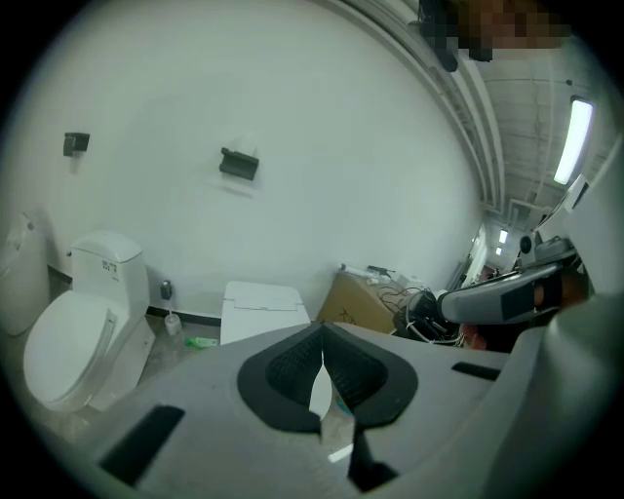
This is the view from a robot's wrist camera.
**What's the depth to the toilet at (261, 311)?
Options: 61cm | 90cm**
61cm

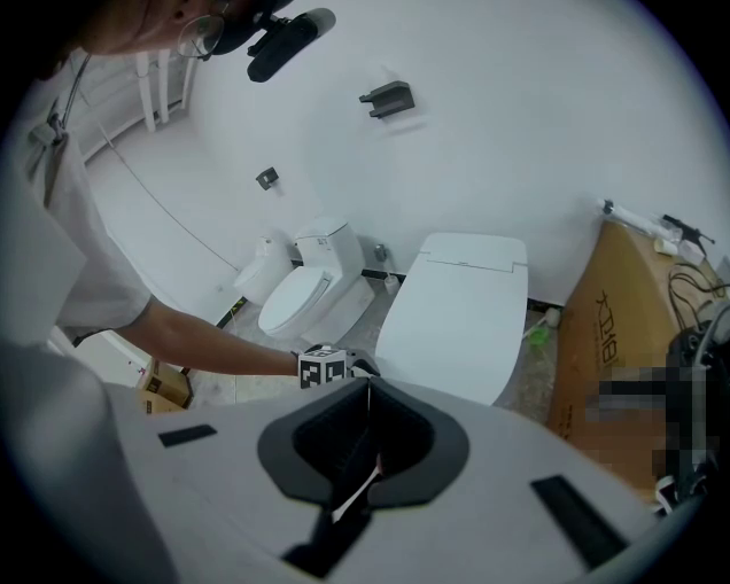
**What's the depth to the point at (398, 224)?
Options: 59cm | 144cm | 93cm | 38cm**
93cm

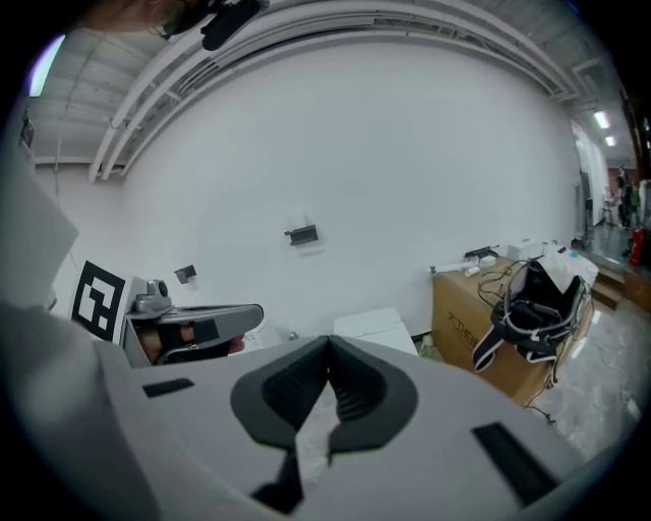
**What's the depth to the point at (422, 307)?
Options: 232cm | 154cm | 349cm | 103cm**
103cm

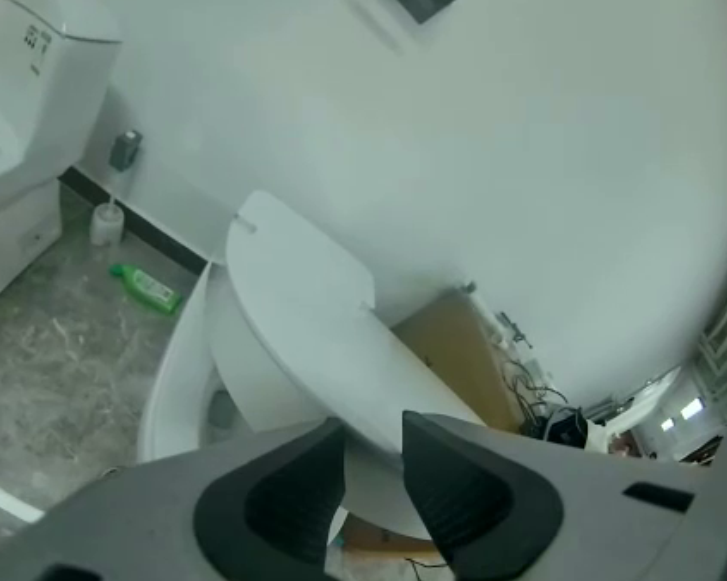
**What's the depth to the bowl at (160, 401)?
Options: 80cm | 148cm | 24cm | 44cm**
24cm

